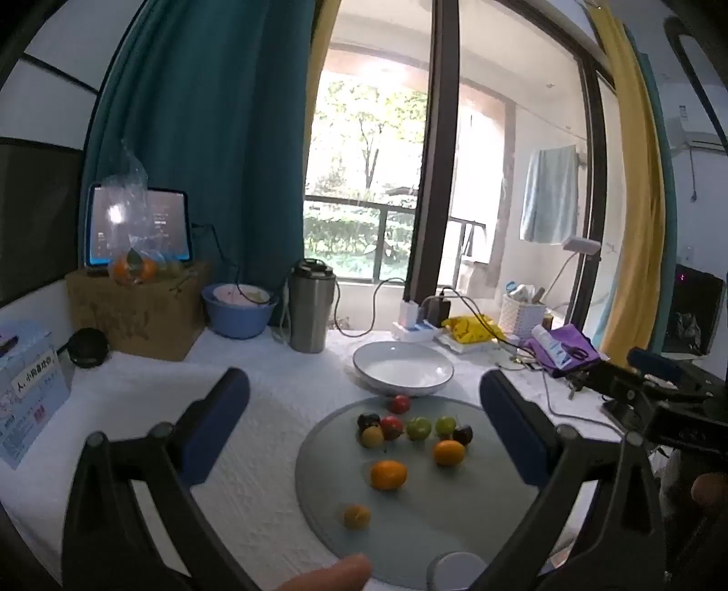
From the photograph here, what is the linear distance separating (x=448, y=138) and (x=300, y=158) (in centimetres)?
41.8

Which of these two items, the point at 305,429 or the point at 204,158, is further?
the point at 204,158

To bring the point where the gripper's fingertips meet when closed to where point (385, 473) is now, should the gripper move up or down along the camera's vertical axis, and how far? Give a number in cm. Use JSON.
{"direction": "down", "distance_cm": 14.2}

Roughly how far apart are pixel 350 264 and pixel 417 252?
1.499 meters

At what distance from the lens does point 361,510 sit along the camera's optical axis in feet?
0.626

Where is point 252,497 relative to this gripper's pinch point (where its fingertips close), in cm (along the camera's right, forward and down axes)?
(-10.6, 7.2, 16.4)

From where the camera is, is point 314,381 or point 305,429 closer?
point 305,429

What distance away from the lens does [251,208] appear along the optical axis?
54.7 cm

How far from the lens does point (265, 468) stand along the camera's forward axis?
0.803 feet

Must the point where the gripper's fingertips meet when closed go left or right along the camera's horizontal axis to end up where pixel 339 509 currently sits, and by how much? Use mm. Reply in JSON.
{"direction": "left", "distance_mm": 21}

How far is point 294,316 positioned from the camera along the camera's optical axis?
0.505 meters

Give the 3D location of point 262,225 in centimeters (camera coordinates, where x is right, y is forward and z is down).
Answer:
(-20.6, 54.5, -14.2)

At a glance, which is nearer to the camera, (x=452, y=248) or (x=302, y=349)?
(x=302, y=349)

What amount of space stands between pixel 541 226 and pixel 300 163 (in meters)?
1.781

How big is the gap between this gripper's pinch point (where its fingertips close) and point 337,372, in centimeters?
36.0

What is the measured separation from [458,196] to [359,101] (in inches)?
48.79

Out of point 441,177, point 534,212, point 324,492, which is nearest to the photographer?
point 324,492

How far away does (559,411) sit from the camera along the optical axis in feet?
1.196

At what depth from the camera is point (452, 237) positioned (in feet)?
7.756

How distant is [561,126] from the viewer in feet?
4.687

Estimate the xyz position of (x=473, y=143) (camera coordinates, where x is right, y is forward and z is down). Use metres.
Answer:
(0.931, 1.949, -1.246)

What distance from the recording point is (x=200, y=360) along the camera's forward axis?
16.37 inches

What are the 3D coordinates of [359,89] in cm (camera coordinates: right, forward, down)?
(-1.3, 130.1, -118.2)

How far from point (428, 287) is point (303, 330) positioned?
1.255 ft

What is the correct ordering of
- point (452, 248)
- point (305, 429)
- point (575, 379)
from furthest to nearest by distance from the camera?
point (452, 248), point (575, 379), point (305, 429)

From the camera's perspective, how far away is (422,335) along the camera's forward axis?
2.098 feet

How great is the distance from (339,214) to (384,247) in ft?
1.487
